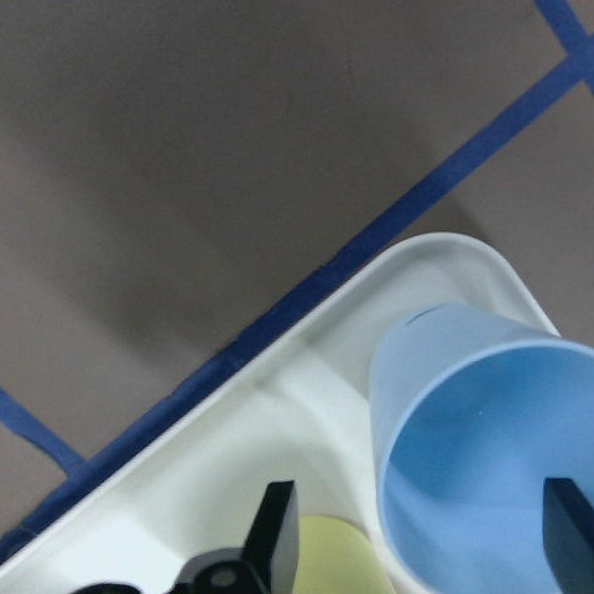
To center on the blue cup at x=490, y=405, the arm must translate right.
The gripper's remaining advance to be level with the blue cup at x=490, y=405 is 6 cm.
